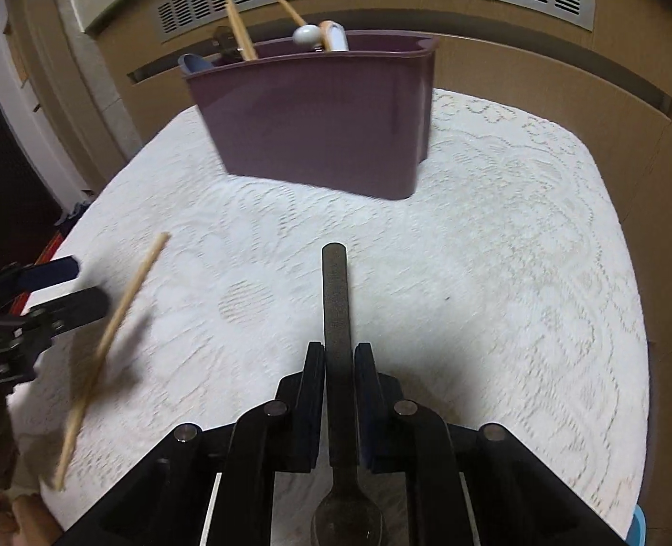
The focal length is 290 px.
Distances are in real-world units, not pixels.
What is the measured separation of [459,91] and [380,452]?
1.132ft

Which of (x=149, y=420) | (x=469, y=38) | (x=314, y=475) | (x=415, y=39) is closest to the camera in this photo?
(x=314, y=475)

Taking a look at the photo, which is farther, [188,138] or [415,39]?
[188,138]

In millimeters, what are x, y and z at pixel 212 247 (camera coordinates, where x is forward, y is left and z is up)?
(194, 87, 18)

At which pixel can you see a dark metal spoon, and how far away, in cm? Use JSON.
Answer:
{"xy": [337, 332], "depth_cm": 12.9}

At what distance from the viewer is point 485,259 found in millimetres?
156

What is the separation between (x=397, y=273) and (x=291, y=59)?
0.137m

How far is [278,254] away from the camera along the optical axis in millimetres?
181

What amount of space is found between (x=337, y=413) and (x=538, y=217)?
0.180 metres

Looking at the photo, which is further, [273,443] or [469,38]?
[469,38]

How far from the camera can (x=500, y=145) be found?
21.9 cm

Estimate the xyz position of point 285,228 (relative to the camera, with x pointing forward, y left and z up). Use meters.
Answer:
(0.193, 0.034, 0.030)

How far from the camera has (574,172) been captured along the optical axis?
191mm

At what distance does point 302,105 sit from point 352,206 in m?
0.076

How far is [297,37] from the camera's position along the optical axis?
160mm

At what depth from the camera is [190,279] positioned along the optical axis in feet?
0.590

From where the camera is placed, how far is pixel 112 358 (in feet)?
0.498

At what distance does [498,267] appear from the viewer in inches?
6.00
